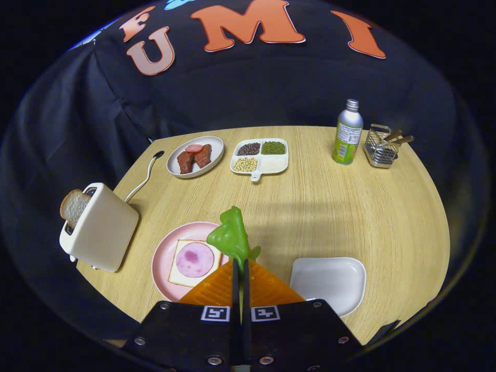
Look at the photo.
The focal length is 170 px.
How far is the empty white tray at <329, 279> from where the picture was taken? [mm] ~225 millimetres.
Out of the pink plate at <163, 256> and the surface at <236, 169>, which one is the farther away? The surface at <236, 169>.
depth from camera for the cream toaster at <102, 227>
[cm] ~27.3 centimetres.
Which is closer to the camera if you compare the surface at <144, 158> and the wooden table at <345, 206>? The wooden table at <345, 206>.
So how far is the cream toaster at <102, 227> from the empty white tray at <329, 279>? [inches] ~19.3 inches.
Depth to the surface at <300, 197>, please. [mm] ~368 millimetres.
